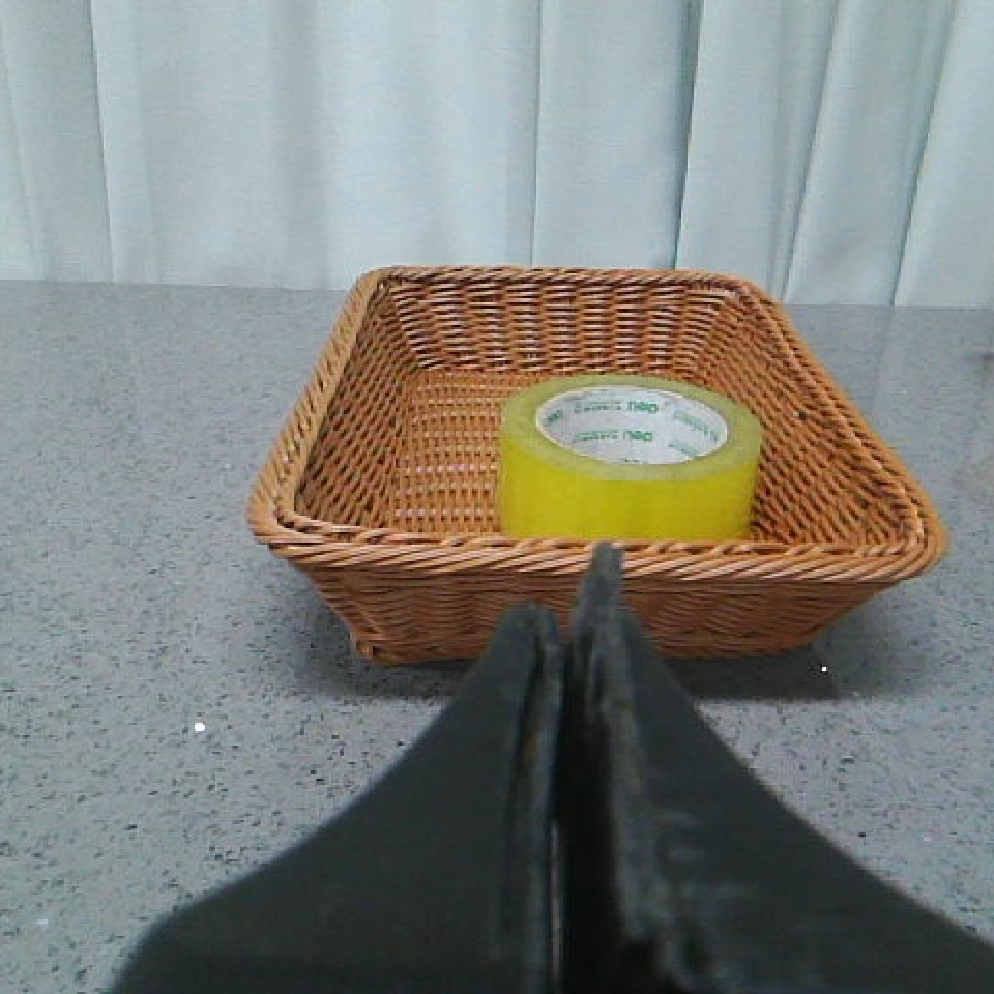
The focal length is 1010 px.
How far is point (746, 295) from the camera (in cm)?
60.6
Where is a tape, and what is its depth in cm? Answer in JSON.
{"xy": [655, 466], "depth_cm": 39.0}
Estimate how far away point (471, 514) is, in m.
0.461
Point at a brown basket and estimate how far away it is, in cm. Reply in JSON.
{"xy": [371, 498], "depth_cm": 45.1}
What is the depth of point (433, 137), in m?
0.757
